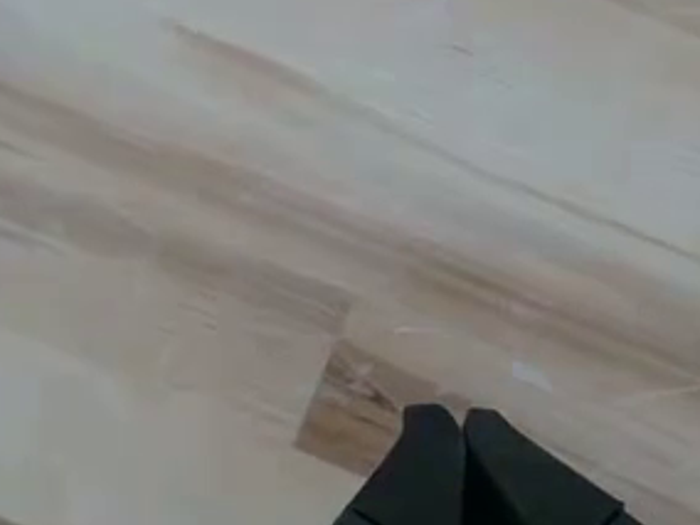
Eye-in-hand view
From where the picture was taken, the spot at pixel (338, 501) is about 20 centimeters away.
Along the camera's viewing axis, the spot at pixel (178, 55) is 21 centimeters out.
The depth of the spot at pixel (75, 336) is 21 centimeters.
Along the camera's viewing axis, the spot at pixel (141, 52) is 21 centimeters out.
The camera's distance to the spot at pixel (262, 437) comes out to 20 centimeters.
